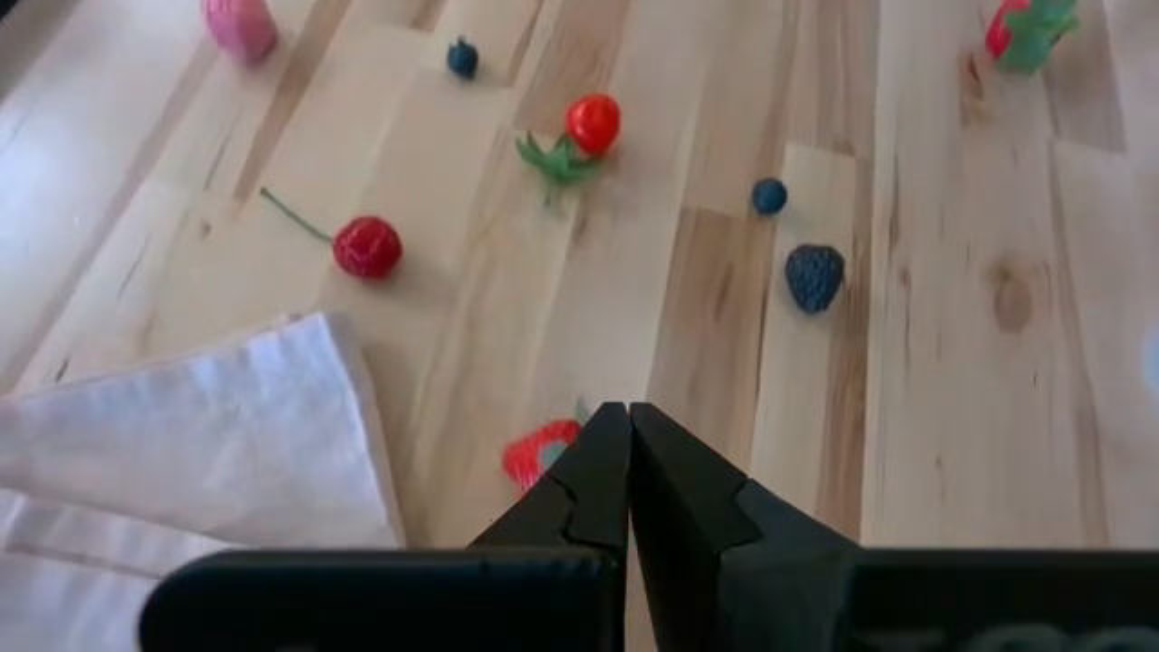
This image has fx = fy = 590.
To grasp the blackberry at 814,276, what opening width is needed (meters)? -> 0.022 m
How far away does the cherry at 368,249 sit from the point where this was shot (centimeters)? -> 22.4 cm
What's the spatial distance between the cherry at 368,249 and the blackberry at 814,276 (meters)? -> 0.175 m
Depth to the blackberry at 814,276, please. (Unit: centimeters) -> 23.5 cm
